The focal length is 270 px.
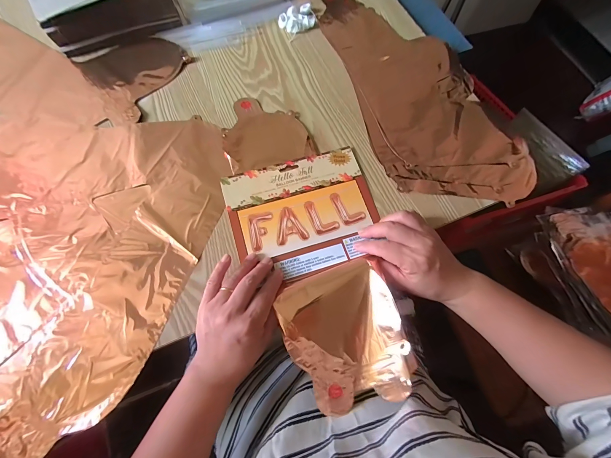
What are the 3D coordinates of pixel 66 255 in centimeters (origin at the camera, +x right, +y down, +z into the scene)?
(-29.6, 3.3, 33.6)

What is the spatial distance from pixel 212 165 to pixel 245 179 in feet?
0.180

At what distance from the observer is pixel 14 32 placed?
47.8cm

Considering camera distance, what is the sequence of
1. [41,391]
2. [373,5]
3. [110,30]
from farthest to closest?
[373,5], [110,30], [41,391]

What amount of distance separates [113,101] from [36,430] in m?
0.435

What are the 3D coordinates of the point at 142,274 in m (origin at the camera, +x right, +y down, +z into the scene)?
(-0.200, 0.055, 0.330)

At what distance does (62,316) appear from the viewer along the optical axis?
0.316 metres

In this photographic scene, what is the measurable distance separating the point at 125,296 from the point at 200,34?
451 mm

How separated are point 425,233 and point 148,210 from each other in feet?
1.151

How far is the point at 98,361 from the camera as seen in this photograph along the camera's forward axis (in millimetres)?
299

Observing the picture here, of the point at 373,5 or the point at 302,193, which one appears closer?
the point at 302,193

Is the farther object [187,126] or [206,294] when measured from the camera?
[187,126]

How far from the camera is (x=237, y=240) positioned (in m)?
0.349

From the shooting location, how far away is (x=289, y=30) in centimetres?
48.7

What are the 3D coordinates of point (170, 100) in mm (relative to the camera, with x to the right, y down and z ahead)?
(-216, -204, 430)

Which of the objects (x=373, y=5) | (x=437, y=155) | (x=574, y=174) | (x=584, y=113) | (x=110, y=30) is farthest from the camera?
(x=584, y=113)

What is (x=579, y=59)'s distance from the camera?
6.187 ft

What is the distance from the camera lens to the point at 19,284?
0.325 meters

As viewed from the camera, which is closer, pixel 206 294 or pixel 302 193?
pixel 206 294

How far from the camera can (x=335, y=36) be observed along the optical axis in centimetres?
49.2

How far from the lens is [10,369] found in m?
0.291

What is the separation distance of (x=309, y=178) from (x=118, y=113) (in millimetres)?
315

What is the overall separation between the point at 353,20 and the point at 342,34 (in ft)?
0.132
